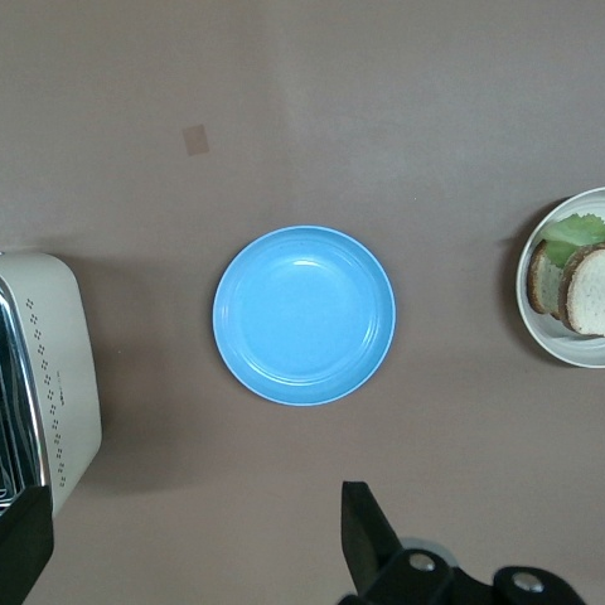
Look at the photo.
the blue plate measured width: 20 centimeters.
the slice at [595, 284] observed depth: 48 centimeters.
